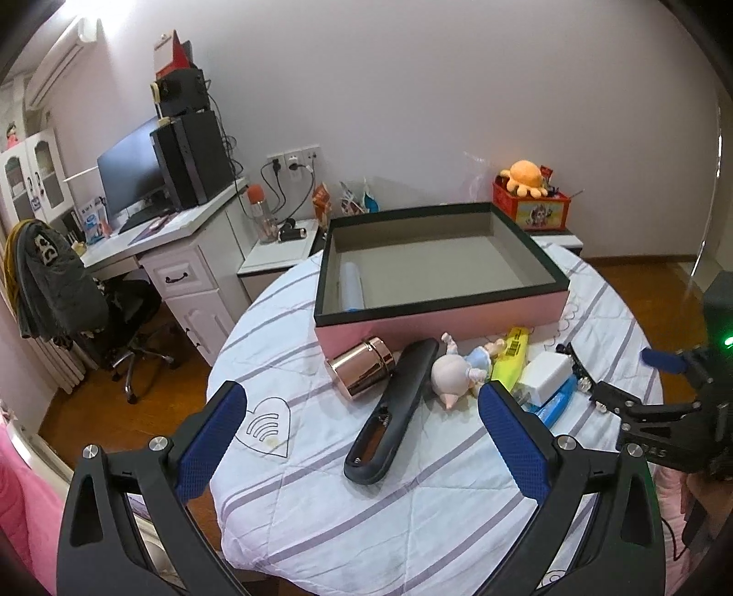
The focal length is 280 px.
> If I'm looking through this camera, how far away is the round table at (366, 504)?
17.4 cm
> how much further back is the yellow packet at (511, 361) compared to the white block at (547, 378)
3.1 cm
> Would the copper tin at (361, 366) be more than 60 cm from the camera in this shot? True or false?
False
> Determine whether the blue box at (556, 405) or the monitor at (133, 179) is closer to the camera.
The blue box
> What's the camera's distance to the pig doll at (451, 378)?
22.4 cm
> does the long black handle at (393, 404) sit closer to the lens than the orange plush at (524, 176) does
True or false?
True
> What's the camera's distance to the pink box at (439, 316)?
26.5 cm
> Which has the larger depth value, the surface at (343, 72) or the white roll at (351, 284)?
The surface at (343, 72)
